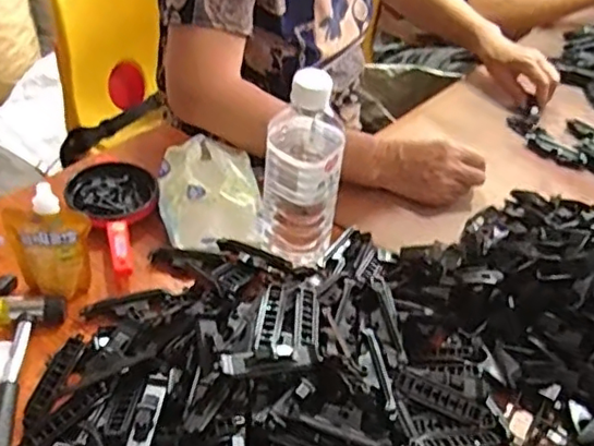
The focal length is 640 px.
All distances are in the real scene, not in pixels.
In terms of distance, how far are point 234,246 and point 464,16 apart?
63.0cm

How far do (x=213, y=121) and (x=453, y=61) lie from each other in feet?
2.761

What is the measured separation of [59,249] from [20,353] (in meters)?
0.093

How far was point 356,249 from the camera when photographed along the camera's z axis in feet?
2.189

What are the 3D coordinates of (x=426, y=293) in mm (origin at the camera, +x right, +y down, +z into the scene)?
(127, 70, 630)

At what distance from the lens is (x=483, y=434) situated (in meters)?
0.509

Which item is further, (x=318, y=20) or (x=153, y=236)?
(x=318, y=20)

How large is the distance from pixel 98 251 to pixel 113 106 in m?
0.579

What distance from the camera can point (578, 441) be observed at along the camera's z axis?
0.522m

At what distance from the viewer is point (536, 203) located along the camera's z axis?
2.507 feet

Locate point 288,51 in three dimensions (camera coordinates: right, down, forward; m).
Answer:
(-0.011, -0.217, 0.815)

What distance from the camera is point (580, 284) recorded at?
1.907 ft

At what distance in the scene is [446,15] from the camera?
105.5 centimetres

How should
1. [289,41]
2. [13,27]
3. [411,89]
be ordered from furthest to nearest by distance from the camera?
[13,27] → [411,89] → [289,41]

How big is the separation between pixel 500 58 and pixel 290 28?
0.369m

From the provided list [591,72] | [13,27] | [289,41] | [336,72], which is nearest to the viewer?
[289,41]

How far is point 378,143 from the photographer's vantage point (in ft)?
2.444

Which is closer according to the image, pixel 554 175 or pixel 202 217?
pixel 202 217

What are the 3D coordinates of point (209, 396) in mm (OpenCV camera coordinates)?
(-65, 129, 479)

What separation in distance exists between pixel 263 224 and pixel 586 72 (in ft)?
2.262

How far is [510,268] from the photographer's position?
619mm

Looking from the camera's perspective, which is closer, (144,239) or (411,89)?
(144,239)

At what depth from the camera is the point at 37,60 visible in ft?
6.205
